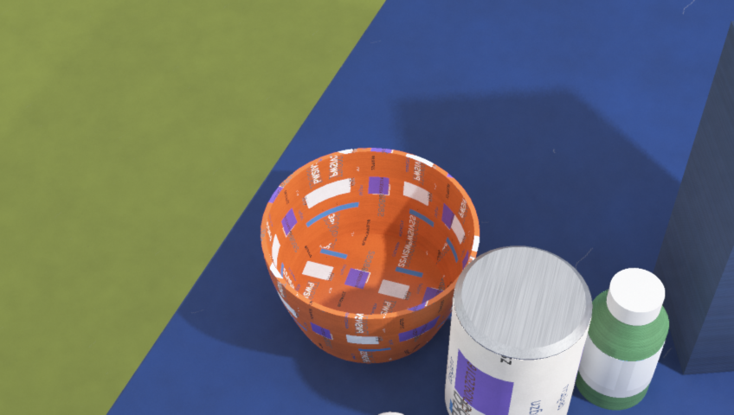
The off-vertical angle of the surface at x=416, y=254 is 90°.
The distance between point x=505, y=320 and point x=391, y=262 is 16.7 cm.
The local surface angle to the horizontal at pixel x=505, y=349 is 45°.
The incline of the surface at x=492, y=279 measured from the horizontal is 0°.
